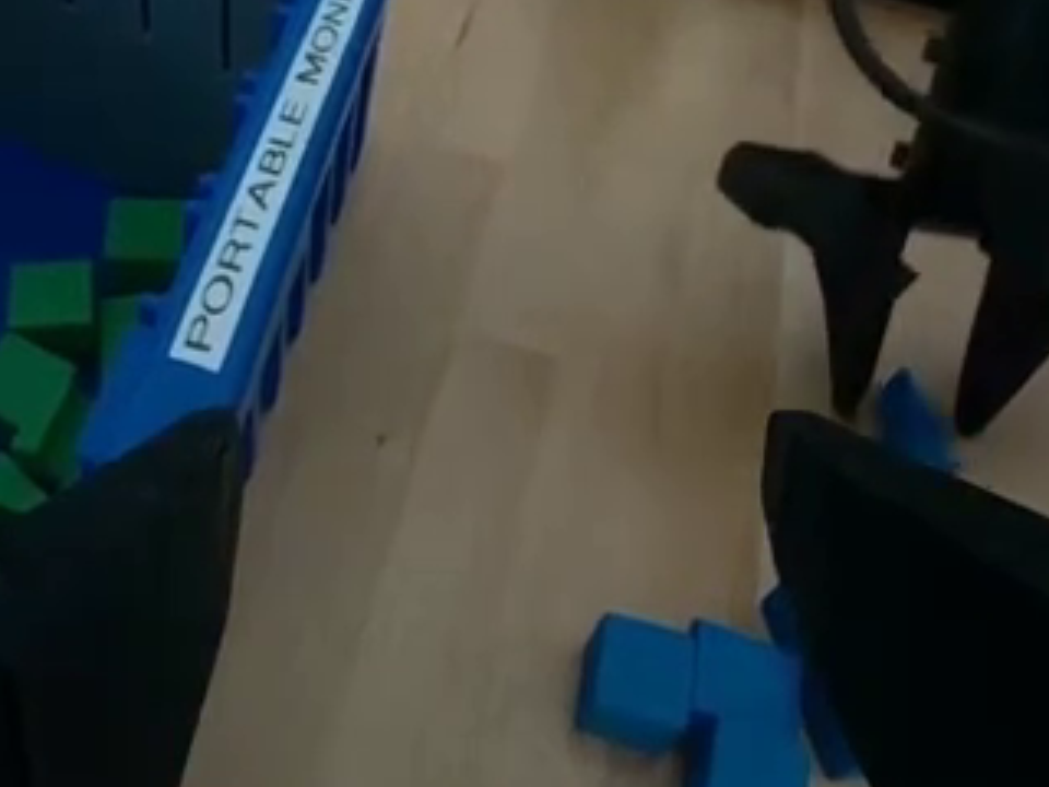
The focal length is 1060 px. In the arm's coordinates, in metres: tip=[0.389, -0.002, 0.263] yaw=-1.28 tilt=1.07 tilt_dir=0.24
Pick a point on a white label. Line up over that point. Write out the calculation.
White label: pixel (217, 303)
Spot straight below the gripper: below the picture
Gap right in the picture ≈ -0.042 m
Gap up in the picture ≈ 0.066 m
Picture right, in the arm's axes = (cos(yaw), sin(yaw)) = (cos(-1.28), sin(-1.28)) = (0.287, -0.958)
Picture up, in the arm's axes = (-sin(yaw), cos(yaw)) = (0.958, 0.287)
Move = gap right × picture right + gap up × picture up = -0.042 × (0.287, -0.958) + 0.066 × (0.958, 0.287) = (0.051, 0.059) m
Goal = tip + move = (0.389, -0.002) + (0.051, 0.059) = (0.440, 0.057) m
Length of the move = √(0.051² + 0.059²) = 0.078 m
Lined up before the move (within 0.02 m)? 0.078 ≥ 0.02, so no
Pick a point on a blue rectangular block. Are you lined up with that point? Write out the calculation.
Blue rectangular block: pixel (640, 654)
Spot straight below the gripper: below the picture
Gap right in the picture ≈ 0.080 m
Gap up in the picture ≈ 0.071 m
Picture right, in the arm's axes = (cos(yaw), sin(yaw)) = (cos(-1.28), sin(-1.28)) = (0.287, -0.958)
Picture up, in the arm's axes = (-sin(yaw), cos(yaw)) = (0.958, 0.287)
Move = gap right × picture right + gap up × picture up = 0.080 × (0.287, -0.958) + 0.071 × (0.958, 0.287) = (0.091, -0.056) m
Goal = tip + move = (0.389, -0.002) + (0.091, -0.056) = (0.480, -0.058) m
Length of the move = √(0.091² + (-0.056)²) = 0.107 m
Lined up (within 0.02 m)? 0.107 ≥ 0.02, so no
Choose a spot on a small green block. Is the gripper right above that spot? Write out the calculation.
Small green block: pixel (50, 283)
Spot straight below the gripper: below the picture
Gap right in the picture ≈ -0.128 m
Gap up in the picture ≈ 0.197 m
Picture right, in the arm's axes = (cos(yaw), sin(yaw)) = (cos(-1.28), sin(-1.28)) = (0.287, -0.958)
Picture up, in the arm's axes = (-sin(yaw), cos(yaw)) = (0.958, 0.287)
Move = gap right × picture right + gap up × picture up = -0.128 × (0.287, -0.958) + 0.197 × (0.958, 0.287) = (0.152, 0.179) m
Goal = tip + move = (0.389, -0.002) + (0.152, 0.179) = (0.541, 0.177) m
Length of the move = √(0.152² + 0.179²) = 0.235 m
Lined up (within 0.02 m)? 0.235 ≥ 0.02, so no
